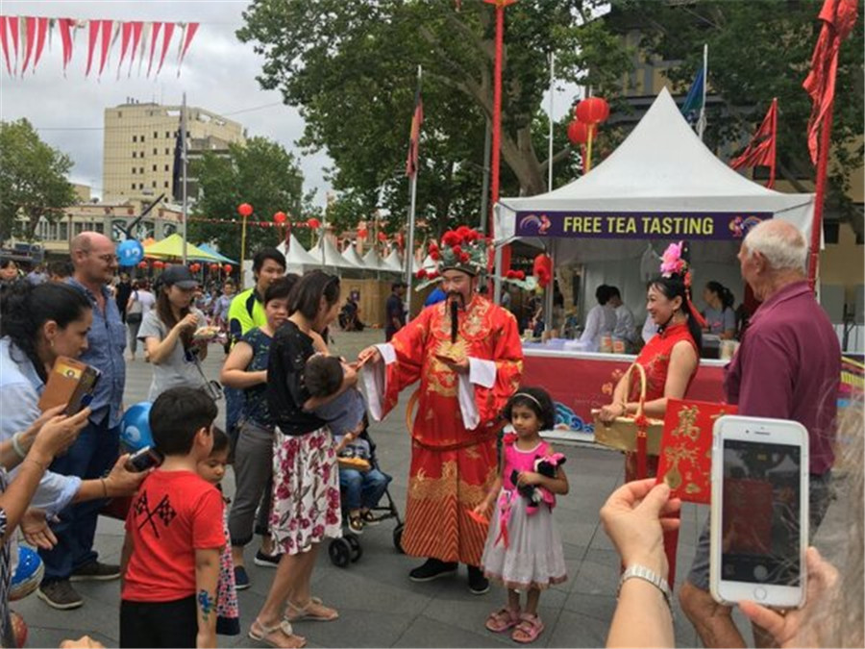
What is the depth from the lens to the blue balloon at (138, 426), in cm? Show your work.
Edge pixels: (135, 403), (136, 452)
Actual size parallel to the image plane ~ 22.9 cm
Apparent size = sqrt((136 - 135)**2 + (452 - 403)**2) = 49 px
Focal length ~ 730 px
Distance from the camera = focal length * actual size / apparent size = 730 * 22.9 / 49 = 341.2 cm
